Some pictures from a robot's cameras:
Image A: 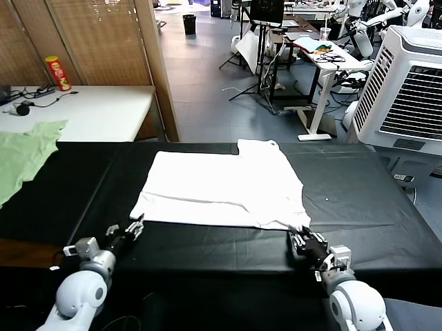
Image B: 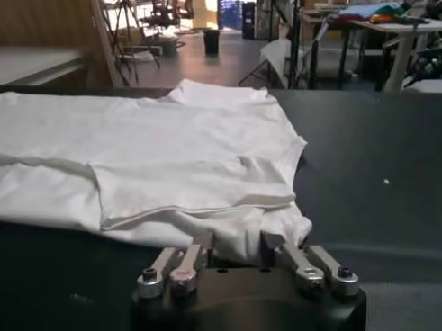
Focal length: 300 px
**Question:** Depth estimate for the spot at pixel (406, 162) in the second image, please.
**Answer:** I'd estimate 35cm.

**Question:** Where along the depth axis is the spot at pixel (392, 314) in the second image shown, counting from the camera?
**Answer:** Looks like 19cm.

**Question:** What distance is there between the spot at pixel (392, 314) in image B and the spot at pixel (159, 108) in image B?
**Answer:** Best guess: 44cm.

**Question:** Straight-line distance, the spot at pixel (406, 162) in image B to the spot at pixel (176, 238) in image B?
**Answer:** The distance is about 28cm.

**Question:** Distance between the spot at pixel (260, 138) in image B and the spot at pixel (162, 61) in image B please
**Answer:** Around 459cm, point to point.

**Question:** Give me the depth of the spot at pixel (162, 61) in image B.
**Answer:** Maybe 462cm.

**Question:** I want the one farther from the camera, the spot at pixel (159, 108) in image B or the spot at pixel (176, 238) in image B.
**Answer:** The spot at pixel (159, 108) in image B, it's more distant.

